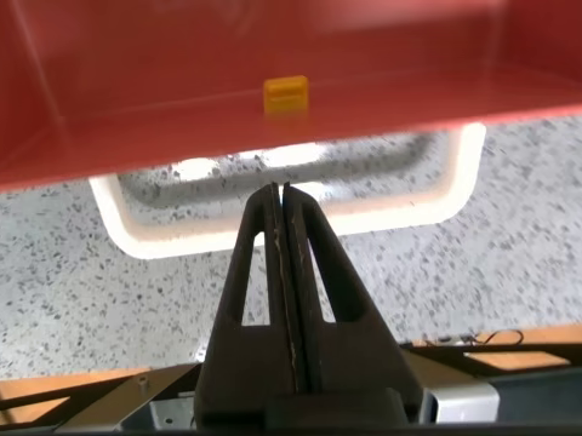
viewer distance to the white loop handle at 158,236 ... 15.8 centimeters
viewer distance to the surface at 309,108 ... 13.7 centimeters
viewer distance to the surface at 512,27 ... 16.1 centimeters
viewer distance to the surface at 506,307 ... 25.2 centimeters
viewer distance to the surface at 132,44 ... 14.7 centimeters
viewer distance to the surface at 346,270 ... 8.9 centimeters
